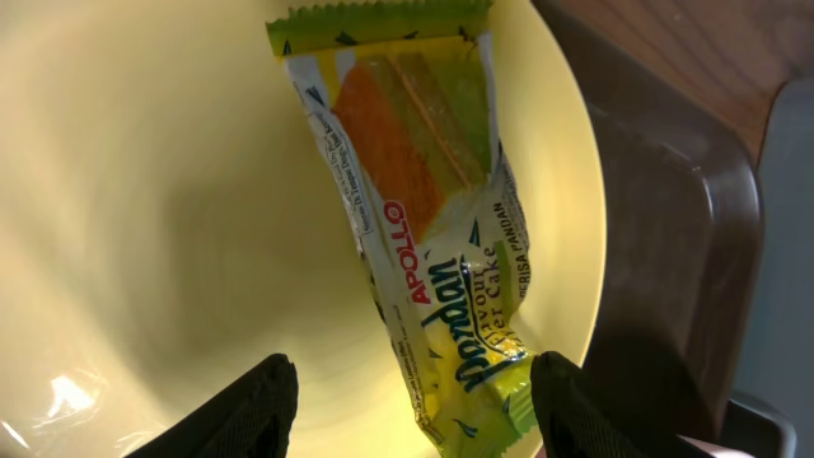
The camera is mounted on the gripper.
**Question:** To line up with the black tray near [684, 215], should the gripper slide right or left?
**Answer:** right

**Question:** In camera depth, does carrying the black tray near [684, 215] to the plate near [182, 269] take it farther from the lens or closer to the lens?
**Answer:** closer

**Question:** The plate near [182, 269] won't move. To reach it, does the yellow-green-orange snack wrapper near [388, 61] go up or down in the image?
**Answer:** down

